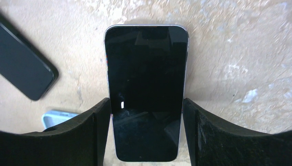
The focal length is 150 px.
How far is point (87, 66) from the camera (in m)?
0.166
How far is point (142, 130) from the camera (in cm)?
15.5
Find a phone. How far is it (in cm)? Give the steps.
Pixel: (147, 76)
Endpoints: (109, 93), (183, 93)
Size in pixels = 183 - 109 = 74 px
True size ~ 7.0 cm
Depth = focal length * true size / size in pixels = 150 * 7.0 / 74 = 14.2 cm
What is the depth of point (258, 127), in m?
0.151
